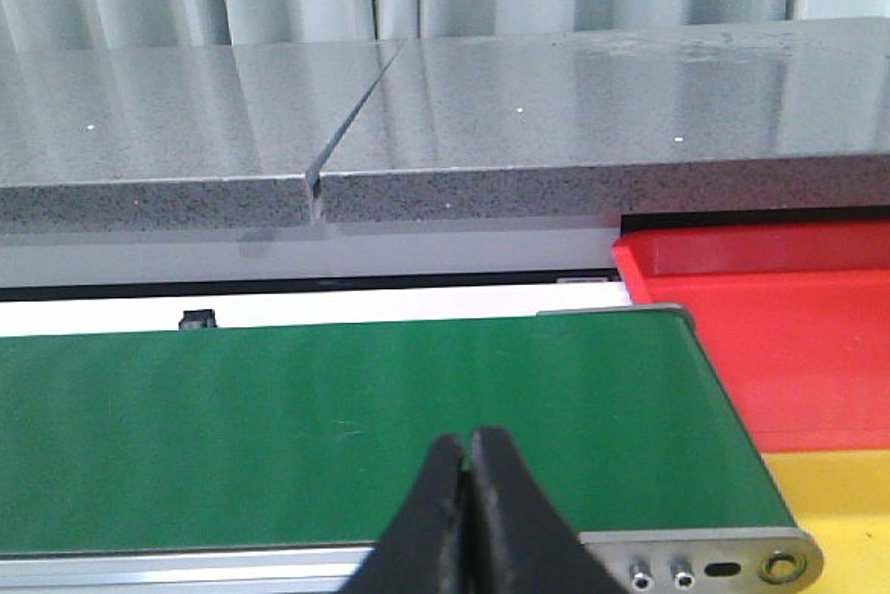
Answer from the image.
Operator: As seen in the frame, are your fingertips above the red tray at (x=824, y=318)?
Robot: No.
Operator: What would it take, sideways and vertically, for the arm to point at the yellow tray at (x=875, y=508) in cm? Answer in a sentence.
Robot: I'd say 18.1 centimetres right and 14.1 centimetres down.
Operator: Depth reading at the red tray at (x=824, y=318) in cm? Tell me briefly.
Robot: Depth: 49.7 centimetres.
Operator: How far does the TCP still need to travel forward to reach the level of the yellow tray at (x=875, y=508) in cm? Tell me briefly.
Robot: Close to 18.5 centimetres.
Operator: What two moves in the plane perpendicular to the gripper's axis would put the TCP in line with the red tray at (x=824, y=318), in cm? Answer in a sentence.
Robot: You'd move 23.4 centimetres right and 12.3 centimetres down.
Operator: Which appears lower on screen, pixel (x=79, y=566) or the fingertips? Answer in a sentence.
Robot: In the image, pixel (x=79, y=566) appears lower than the fingertips.
